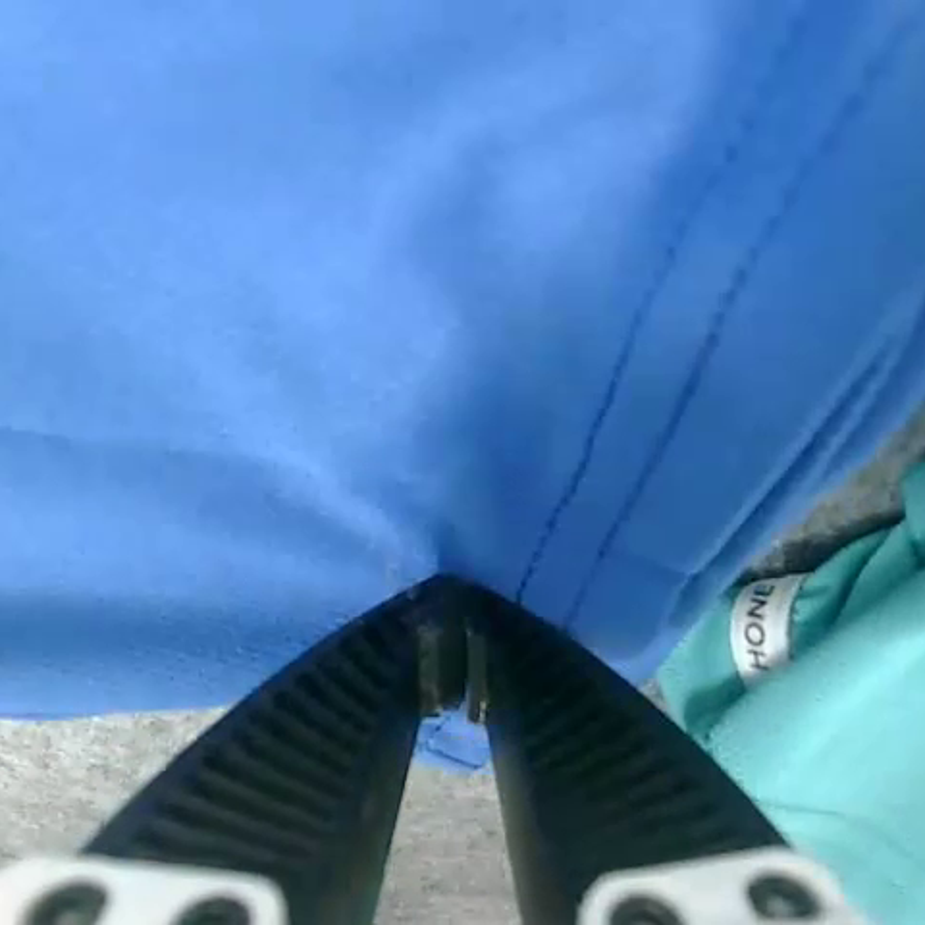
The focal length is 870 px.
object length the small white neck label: 0.6 inches
